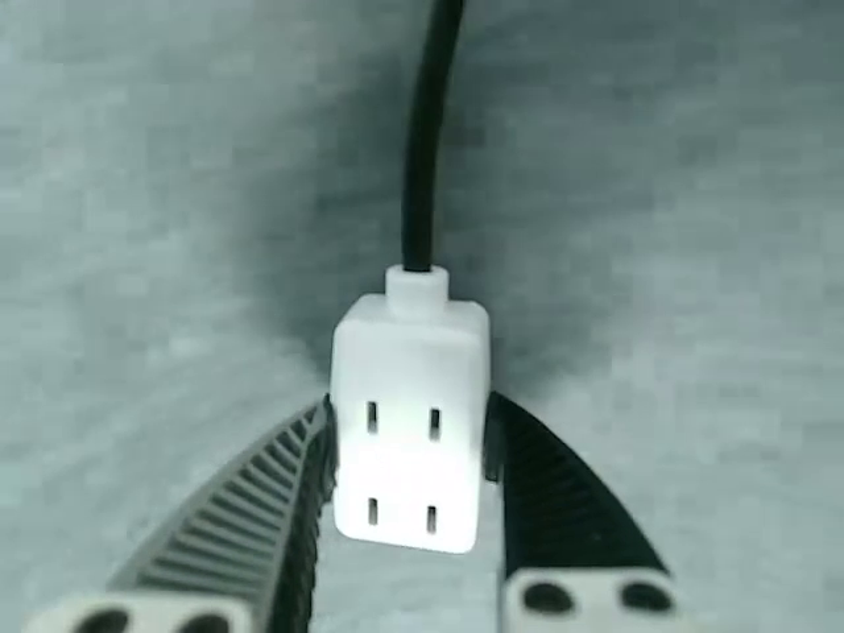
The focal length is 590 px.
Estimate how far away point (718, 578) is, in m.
0.157
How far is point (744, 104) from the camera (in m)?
0.119
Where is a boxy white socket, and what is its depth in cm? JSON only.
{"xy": [408, 356], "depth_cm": 11.3}
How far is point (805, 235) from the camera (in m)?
0.126
